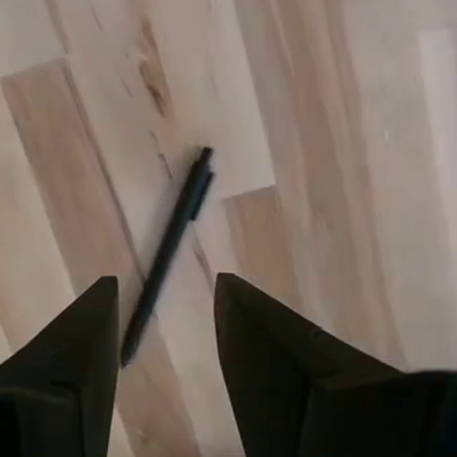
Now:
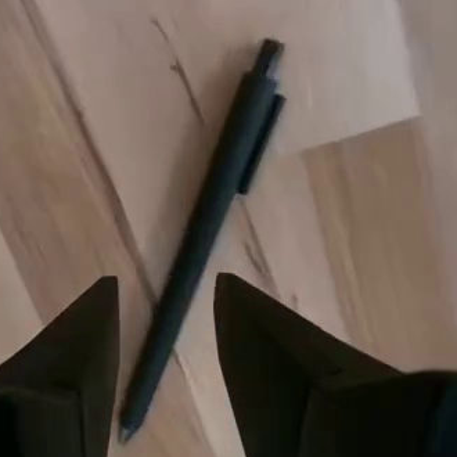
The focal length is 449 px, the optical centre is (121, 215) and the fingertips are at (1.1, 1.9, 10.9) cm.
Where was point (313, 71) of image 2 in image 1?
[227, 161]
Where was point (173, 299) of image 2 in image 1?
[155, 279]
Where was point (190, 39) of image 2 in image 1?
[169, 143]
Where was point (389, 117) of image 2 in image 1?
[262, 184]
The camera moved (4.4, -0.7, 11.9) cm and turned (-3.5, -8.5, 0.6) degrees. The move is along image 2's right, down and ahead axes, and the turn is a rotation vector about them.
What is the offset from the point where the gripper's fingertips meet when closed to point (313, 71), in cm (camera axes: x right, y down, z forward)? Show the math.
Same point in image 1: (227, 161)
Lens distortion: small
With the camera's turn undone = (227, 161) rotated by (3.5, 8.5, -0.6) degrees = (301, 128)
Shift in y = 128 - 71 = 57 px
Pixels from centre = 128 - 215 = -87 px
Depth = (focal length * move down - pixels from centre * move ahead) / shift = (449 * (-0.7) - (-87) * 11.9) / 57 = (-314.3 - (-1035.3)) / 57 = 721 / 57 = 12.6 cm
Right of the camera = (x - centre x) * depth / focal length = (313 - 121) * 12.6 / 449 = 5.4 cm
Down from the camera = (y - centre y) * depth / focal length = (71 - 215) * 12.6 / 449 = -4.0 cm
Offset = (right, down, depth) - fingertips = (5.4, -4.0, 12.6) - (1.1, 1.9, 10.9) = (4.3, -5.9, 1.7) cm
Between the fingers? no
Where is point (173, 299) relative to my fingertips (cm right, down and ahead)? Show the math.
Same point in image 1: (155, 279)
Lens distortion: small
With the camera's turn undone = (155, 279) rotated by (3.5, 8.5, -0.6) degrees = (223, 252)
Shift in x = 223 - 173 = 50 px
Pixels from centre = 223 - 121 = 102 px
Depth = (focal length * move right - pixels from centre * move ahead) / shift = (449 * 4.4 - 102 * 11.9) / 50 = (1975.6 - 1213.8) / 50 = 761.8 / 50 = 15.2 cm
Right of the camera = (x - centre x) * depth / focal length = (173 - 121) * 15.2 / 449 = 1.8 cm
Down from the camera = (y - centre y) * depth / focal length = (299 - 215) * 15.2 / 449 = 2.8 cm
Offset = (right, down, depth) - fingertips = (1.8, 2.8, 15.2) - (1.1, 1.9, 10.9) = (0.7, 0.9, 4.3) cm
Between the fingers? no
